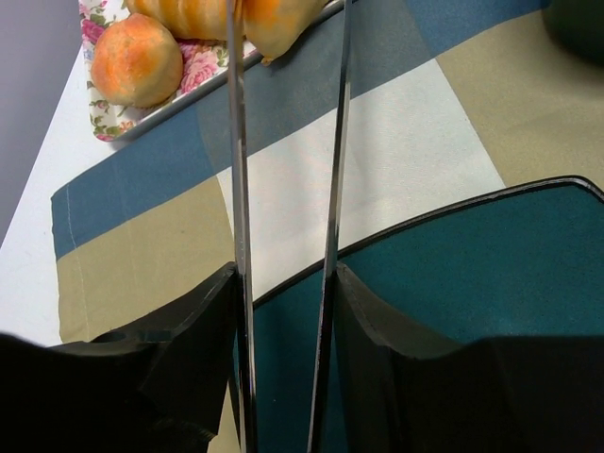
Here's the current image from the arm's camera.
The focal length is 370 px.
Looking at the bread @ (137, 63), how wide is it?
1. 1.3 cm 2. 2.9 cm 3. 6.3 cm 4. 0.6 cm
3
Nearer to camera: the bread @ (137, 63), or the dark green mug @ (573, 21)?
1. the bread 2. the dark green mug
2
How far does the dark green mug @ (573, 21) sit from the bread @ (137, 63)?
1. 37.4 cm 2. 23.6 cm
2
